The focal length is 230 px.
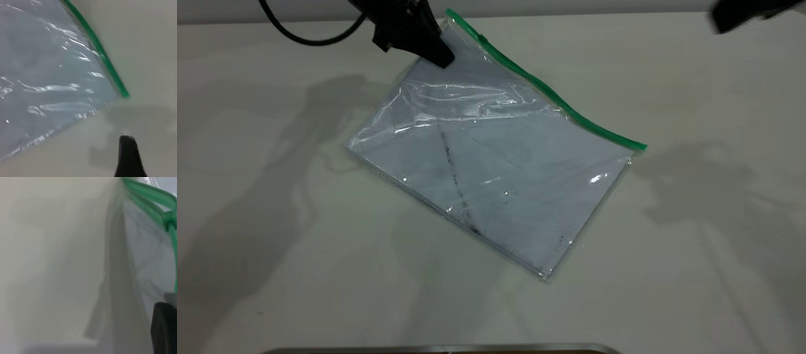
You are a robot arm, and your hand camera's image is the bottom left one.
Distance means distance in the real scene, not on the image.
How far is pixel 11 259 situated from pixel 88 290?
0.09 meters

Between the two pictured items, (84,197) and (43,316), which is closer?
(43,316)

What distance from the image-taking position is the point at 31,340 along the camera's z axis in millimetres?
212

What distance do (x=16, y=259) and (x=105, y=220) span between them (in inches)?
4.38

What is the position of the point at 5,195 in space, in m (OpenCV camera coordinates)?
(-0.097, -0.082, 0.267)

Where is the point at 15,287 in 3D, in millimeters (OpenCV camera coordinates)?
(-74, 22, 229)

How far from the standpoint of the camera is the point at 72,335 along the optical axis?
0.22 metres

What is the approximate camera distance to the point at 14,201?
0.27 m

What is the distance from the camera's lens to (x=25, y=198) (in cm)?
26.9

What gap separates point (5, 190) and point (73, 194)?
81 mm

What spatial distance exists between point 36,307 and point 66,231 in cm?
9.2

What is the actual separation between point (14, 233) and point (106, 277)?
0.366 feet

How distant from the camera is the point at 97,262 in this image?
24.8 cm

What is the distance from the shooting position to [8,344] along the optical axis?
8.20 inches

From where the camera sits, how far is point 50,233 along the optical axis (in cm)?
25.6

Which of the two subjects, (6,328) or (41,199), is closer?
(6,328)

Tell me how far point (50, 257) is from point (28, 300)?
0.166 feet

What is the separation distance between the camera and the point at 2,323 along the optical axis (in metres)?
0.21

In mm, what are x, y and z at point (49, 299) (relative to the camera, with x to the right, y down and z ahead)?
(-39, 34, 228)

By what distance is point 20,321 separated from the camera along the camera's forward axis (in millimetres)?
217
